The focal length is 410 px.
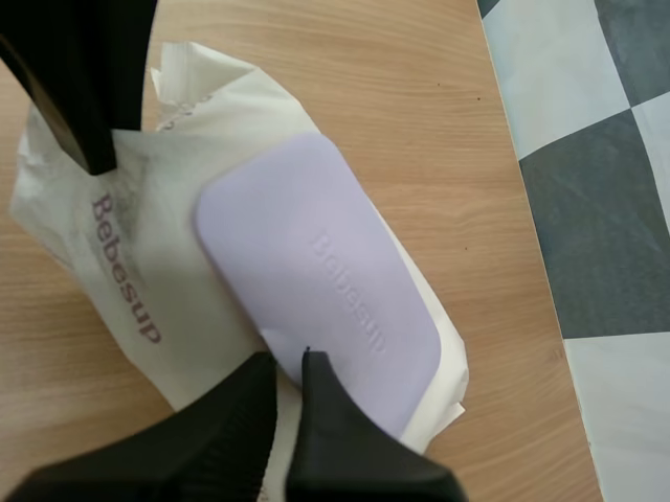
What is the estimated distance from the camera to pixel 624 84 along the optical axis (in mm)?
278

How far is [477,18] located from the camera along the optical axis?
36.9cm

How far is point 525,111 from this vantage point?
340 mm

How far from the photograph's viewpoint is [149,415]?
18.2cm

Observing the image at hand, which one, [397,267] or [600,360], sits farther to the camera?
[600,360]

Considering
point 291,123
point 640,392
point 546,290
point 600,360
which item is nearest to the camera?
point 291,123

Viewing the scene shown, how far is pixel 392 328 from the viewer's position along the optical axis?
0.137 metres

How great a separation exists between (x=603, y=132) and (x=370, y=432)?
318 mm

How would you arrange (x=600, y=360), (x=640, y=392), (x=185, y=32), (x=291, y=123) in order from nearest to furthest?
(x=291, y=123), (x=185, y=32), (x=640, y=392), (x=600, y=360)

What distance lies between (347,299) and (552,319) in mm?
258

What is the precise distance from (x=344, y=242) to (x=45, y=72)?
84 millimetres

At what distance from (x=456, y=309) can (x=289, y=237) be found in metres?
0.192

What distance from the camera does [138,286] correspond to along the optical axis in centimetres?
10.8

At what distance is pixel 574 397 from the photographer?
309 millimetres

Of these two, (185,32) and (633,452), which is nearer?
(185,32)

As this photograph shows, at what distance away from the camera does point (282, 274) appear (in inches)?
4.38

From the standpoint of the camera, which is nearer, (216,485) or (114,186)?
(216,485)

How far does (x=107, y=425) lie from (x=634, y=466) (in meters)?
0.332

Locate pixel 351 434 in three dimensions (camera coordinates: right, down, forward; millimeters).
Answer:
(2, 28, 62)

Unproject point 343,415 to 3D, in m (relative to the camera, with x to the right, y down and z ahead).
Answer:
(0.001, 0.028, 0.071)

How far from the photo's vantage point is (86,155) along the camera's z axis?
103 millimetres

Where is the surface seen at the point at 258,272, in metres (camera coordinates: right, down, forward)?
(-0.021, 0.005, 0.107)

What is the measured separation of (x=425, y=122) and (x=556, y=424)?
243 mm
